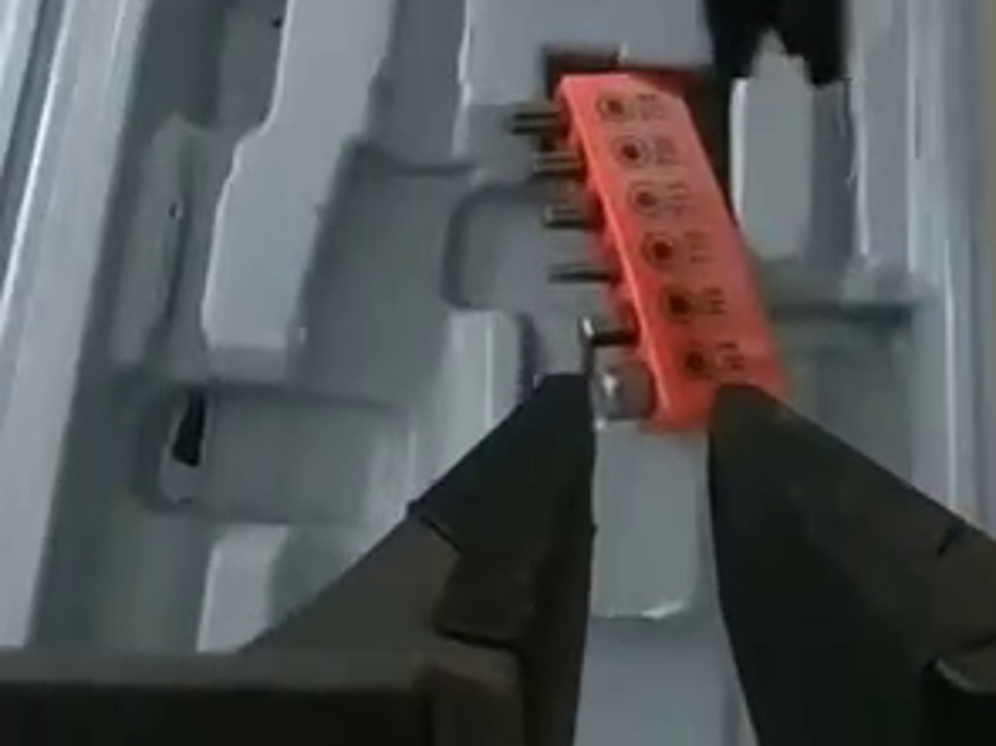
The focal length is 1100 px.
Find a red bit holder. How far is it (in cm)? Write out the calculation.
Position in the image: (626, 153)
Endpoints: (573, 272), (734, 220)
Size in pixels = sqrt((734 - 573)^2 + (272 - 220)^2) = 169 px
Physical size: about 2.1 cm
Distance = focal length * physical size / size in pixels = 1100 * 2.1 / 169 = 13.7 cm
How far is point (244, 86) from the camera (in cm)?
15.5
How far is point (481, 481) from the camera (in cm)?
8.1
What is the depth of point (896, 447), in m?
0.135
